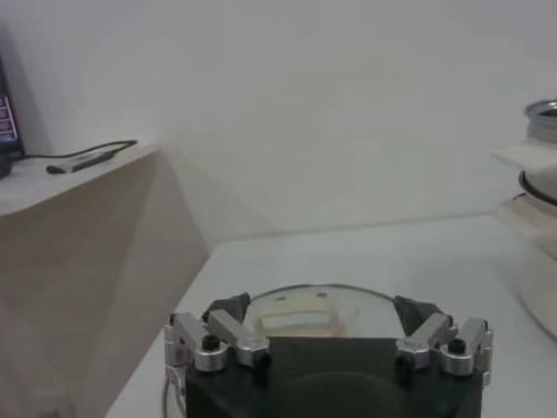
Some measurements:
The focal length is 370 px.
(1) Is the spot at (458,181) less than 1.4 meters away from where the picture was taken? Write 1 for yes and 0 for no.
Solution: 1
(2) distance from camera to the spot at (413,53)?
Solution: 0.588 meters
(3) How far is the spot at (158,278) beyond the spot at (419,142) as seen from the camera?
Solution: 0.163 meters
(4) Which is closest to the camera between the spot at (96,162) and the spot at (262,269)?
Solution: the spot at (96,162)
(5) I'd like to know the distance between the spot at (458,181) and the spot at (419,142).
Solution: 0.103 meters
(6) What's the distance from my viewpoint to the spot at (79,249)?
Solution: 0.793 meters
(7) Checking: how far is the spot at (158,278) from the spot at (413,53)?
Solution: 0.648 meters
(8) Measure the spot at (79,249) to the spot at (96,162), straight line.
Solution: 0.350 meters
